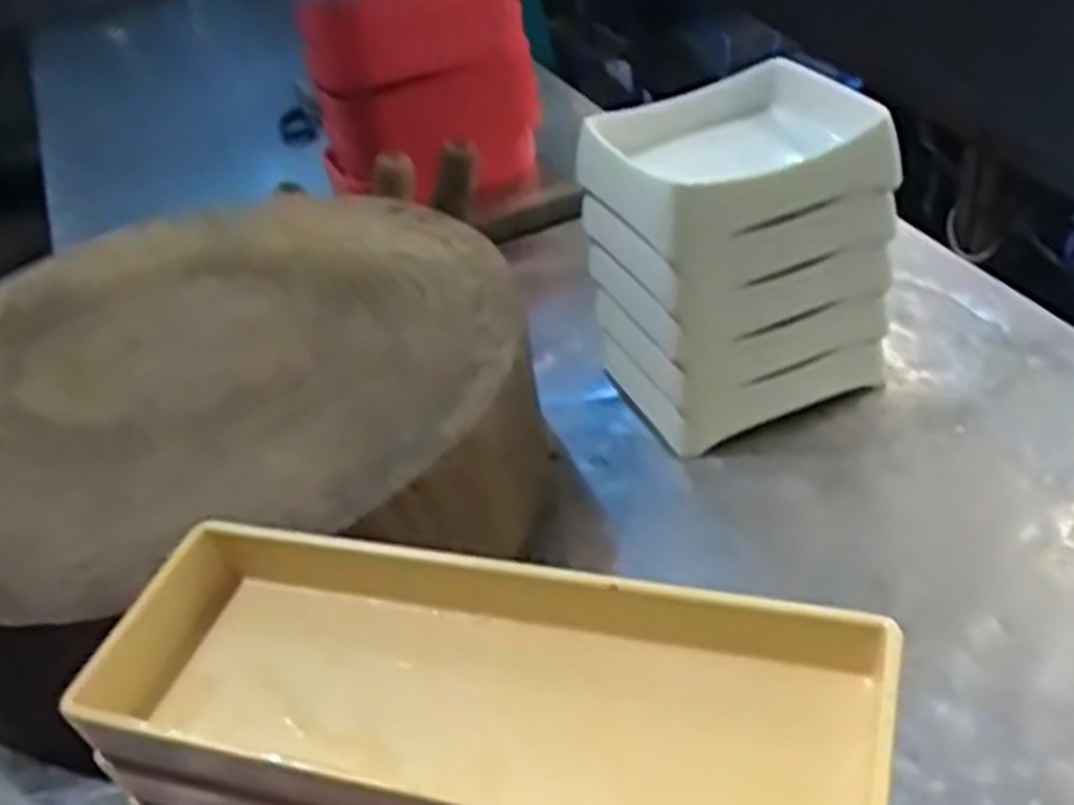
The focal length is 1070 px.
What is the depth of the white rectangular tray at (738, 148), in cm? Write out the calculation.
Endpoints: (596, 199), (884, 107)
Physical size: about 18.0 cm
Apparent size = sqrt((884 - 596)^2 + (199 - 107)^2) = 302 px
Depth = focal length * physical size / apparent size = 1070 * 18.0 / 302 = 63.8 cm
